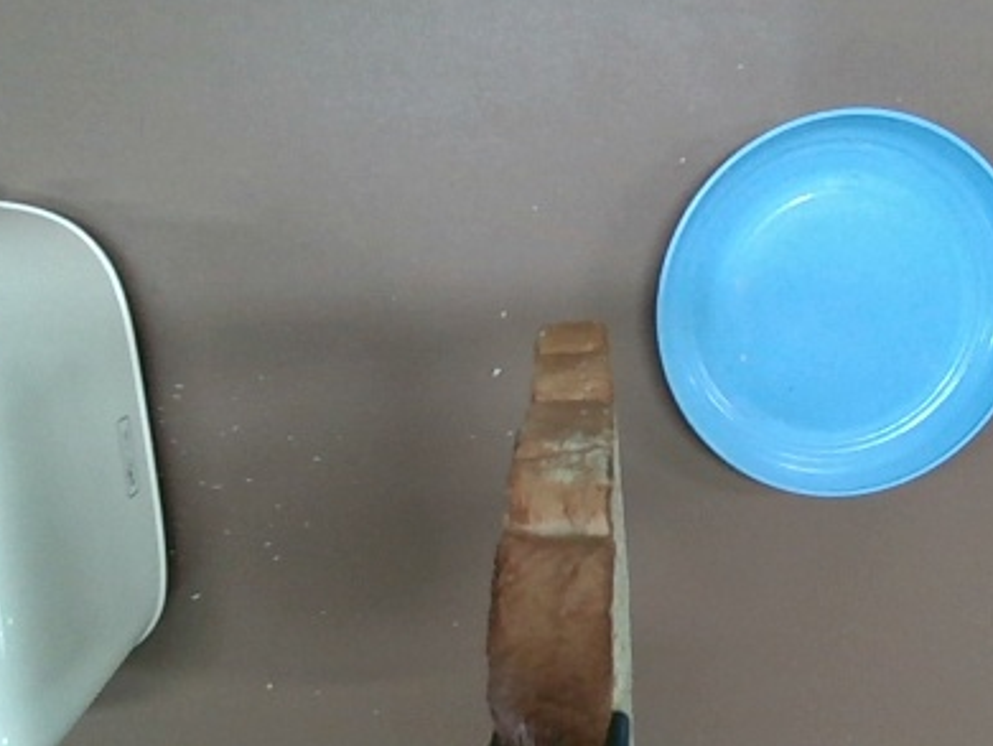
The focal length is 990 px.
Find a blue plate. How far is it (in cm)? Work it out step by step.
Location: (849, 281)
Opposite edges: (706, 441), (983, 164)
Apparent size = sqrt((983 - 706)^2 + (441 - 164)^2) = 392 px
True size: about 19.7 cm
Distance from the camera = focal length * true size / apparent size = 990 * 19.7 / 392 = 49.8 cm
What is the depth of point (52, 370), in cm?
39.0
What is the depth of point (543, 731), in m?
0.131
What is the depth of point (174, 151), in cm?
46.4
